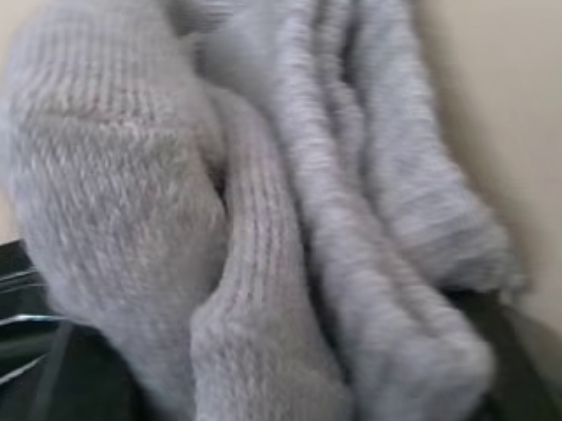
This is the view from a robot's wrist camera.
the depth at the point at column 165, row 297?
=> 6.7 centimeters
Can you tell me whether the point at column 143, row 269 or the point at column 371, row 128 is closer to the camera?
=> the point at column 143, row 269
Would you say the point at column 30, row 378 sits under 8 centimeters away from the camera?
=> yes
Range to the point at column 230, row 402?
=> 6.1 centimeters
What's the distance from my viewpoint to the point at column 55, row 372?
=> 6.4 centimeters
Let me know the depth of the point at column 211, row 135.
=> 7.8 centimeters
